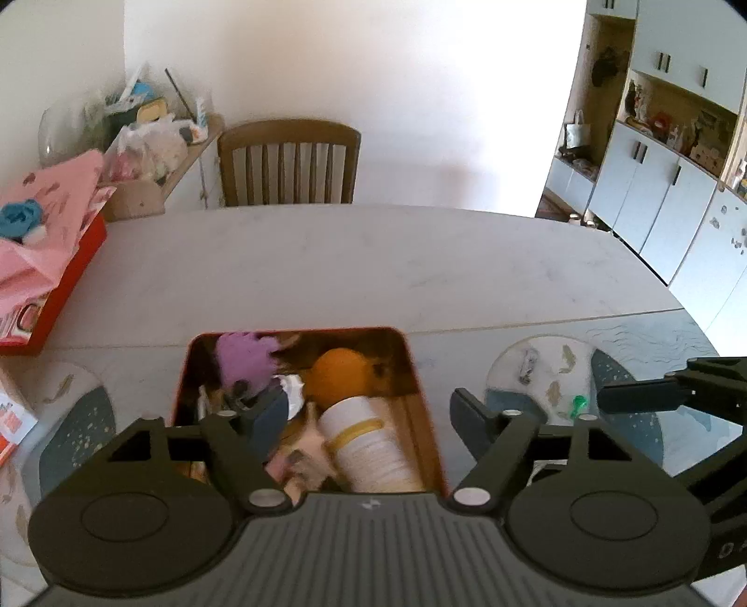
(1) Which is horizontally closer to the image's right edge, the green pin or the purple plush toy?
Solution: the green pin
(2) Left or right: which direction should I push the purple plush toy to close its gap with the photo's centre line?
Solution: right
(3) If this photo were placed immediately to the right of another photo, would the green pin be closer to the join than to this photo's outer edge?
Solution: no
